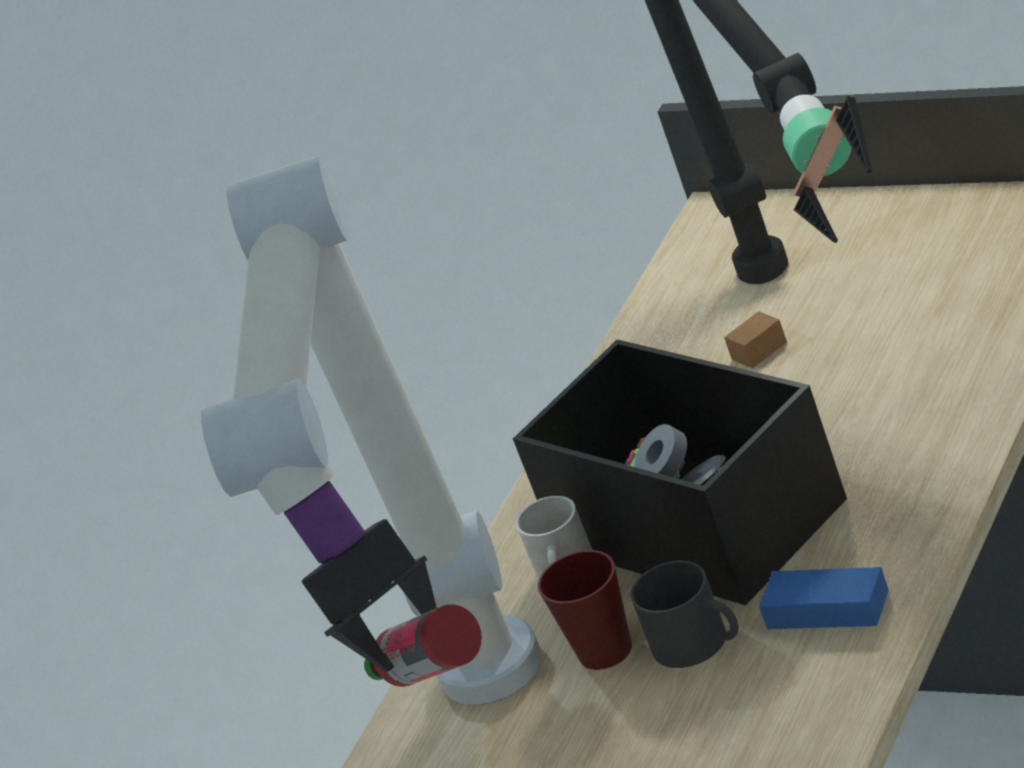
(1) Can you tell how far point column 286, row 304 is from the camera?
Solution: 3.25 m
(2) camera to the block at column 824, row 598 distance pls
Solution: 3.60 m
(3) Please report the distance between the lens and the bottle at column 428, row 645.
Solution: 3.17 m
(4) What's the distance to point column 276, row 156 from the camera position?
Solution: 6.95 m
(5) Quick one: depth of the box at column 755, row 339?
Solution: 4.06 m
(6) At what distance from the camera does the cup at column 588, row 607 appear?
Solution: 3.62 m
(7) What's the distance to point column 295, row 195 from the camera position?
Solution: 3.28 m
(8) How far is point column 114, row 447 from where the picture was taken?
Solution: 6.20 m
